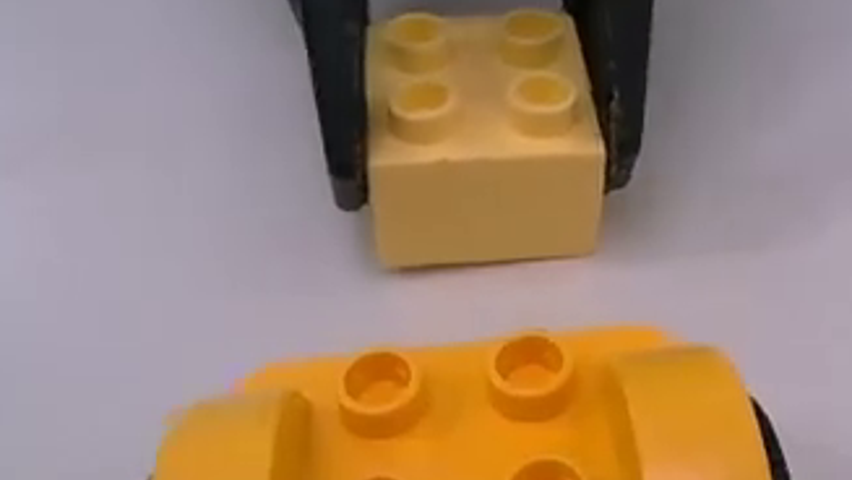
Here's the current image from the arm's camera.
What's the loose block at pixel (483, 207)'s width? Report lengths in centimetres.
Probably around 3.1 centimetres.

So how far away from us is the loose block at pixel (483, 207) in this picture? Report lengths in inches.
5.6 inches, roughly.

